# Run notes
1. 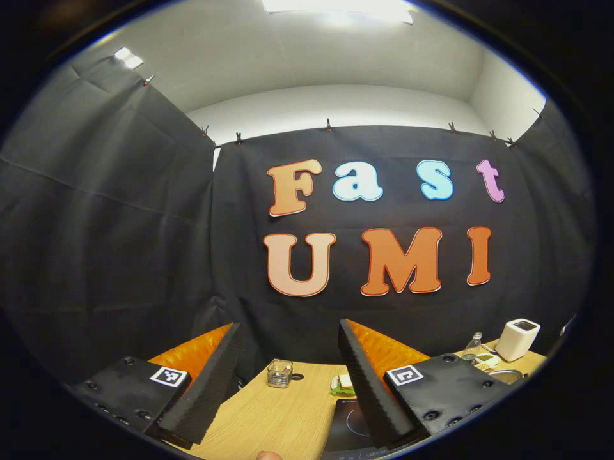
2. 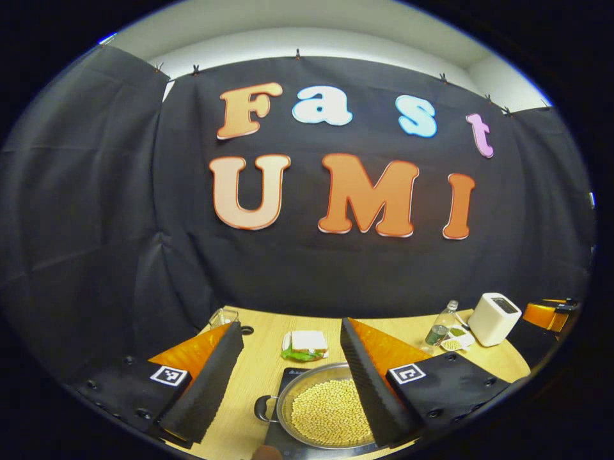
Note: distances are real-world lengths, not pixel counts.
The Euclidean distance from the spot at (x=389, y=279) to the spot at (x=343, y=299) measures 0.211 m.
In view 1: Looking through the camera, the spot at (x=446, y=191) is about 0.794 m away.
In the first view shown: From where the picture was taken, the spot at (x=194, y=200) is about 0.878 m away.
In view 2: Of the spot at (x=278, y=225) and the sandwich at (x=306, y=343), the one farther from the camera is the spot at (x=278, y=225).
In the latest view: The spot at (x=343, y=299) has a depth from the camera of 0.803 m.
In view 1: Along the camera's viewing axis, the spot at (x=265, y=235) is 0.970 m out.
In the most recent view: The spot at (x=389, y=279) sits 0.761 m from the camera.
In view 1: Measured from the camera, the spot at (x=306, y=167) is 0.990 m away.
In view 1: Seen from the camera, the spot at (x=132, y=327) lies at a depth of 0.409 m.
